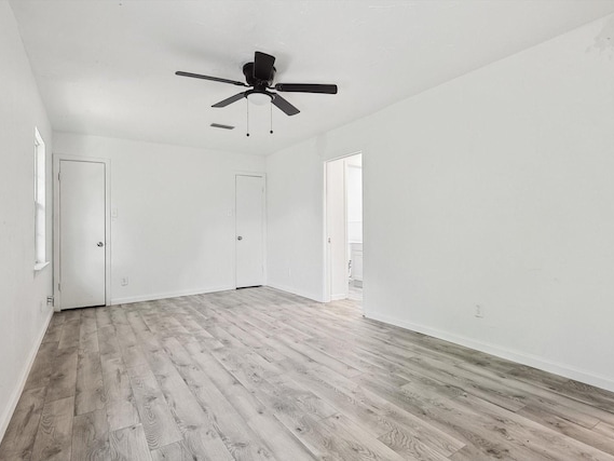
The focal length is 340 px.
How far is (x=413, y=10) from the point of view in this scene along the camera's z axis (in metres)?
2.22

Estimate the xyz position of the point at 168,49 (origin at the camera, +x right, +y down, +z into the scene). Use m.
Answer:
(-1.07, -1.41, 2.72)

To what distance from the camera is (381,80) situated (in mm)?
3273

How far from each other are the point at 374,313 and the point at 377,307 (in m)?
0.09

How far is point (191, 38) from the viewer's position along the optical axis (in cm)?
256

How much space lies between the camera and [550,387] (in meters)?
2.38

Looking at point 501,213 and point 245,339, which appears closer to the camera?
point 501,213

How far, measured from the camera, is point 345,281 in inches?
215

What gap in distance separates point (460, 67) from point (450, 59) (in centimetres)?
20

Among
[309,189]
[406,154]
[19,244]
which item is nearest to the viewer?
[19,244]

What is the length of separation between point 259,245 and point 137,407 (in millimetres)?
4501

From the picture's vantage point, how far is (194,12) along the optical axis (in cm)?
225

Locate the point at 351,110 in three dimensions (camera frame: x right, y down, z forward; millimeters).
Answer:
(533, -1429, 4099)

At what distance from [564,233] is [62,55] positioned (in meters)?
4.19

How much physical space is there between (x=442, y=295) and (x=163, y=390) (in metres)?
2.60

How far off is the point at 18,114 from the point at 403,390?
3.41 meters

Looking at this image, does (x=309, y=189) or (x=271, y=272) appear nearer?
(x=309, y=189)

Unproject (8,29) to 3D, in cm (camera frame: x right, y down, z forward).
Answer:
(-185, -125, 220)

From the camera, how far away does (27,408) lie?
225cm

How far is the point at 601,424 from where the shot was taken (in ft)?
6.30

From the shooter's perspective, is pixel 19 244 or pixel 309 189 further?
pixel 309 189

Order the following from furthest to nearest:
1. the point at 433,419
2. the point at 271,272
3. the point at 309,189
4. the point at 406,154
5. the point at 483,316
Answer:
the point at 271,272 > the point at 309,189 > the point at 406,154 > the point at 483,316 > the point at 433,419

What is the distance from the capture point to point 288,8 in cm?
221
